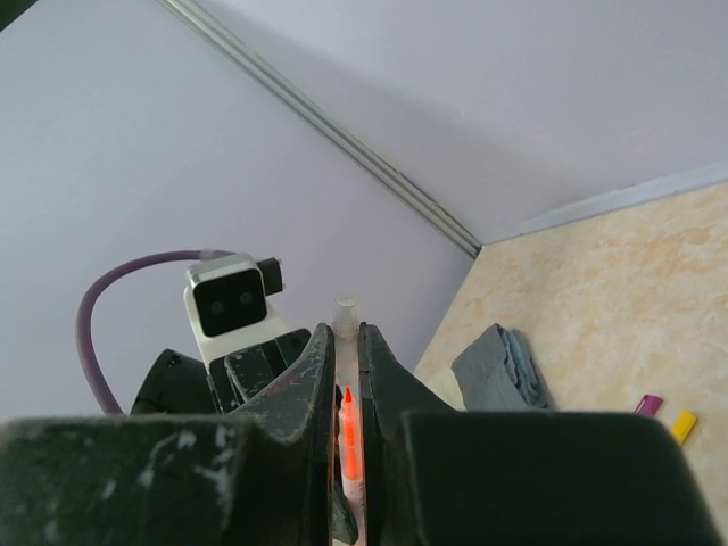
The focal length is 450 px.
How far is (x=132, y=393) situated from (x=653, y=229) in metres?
0.836

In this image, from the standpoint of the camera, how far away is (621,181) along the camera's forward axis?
25.85 inches

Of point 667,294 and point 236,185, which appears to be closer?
point 667,294

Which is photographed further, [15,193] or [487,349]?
[15,193]

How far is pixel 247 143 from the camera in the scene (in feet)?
2.835

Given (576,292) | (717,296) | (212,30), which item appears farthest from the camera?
(212,30)

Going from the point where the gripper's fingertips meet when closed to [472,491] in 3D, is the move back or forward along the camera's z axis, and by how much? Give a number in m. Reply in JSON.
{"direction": "back", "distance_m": 0.116}

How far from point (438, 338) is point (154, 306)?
527 millimetres

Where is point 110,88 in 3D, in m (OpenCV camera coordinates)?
(-0.452, -0.337, 0.787)

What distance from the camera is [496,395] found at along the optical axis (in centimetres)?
56.6

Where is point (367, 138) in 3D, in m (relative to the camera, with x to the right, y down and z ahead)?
(0.008, -0.283, 0.910)

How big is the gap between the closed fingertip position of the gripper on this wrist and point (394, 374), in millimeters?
50

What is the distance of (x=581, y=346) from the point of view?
552 mm

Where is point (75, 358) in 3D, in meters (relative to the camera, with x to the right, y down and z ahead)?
(-0.476, 0.136, 0.729)

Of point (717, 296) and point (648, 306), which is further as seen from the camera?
point (648, 306)

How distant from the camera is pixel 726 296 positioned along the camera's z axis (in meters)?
0.436

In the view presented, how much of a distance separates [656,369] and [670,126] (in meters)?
0.306

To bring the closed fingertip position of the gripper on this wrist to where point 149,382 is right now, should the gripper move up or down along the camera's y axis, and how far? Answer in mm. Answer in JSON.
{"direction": "down", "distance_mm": 54}

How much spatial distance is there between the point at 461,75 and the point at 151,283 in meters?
0.616

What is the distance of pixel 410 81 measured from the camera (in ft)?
2.344

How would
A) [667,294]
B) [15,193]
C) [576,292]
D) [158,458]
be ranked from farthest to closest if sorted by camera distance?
[15,193] → [576,292] → [667,294] → [158,458]

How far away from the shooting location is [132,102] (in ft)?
2.616

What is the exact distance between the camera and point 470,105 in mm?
690

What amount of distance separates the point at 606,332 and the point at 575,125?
0.962 ft

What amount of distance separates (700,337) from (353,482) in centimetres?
42.1

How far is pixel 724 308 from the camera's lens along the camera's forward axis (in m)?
0.430

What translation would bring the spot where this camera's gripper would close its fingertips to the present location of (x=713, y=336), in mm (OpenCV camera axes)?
(339, 37, 273)
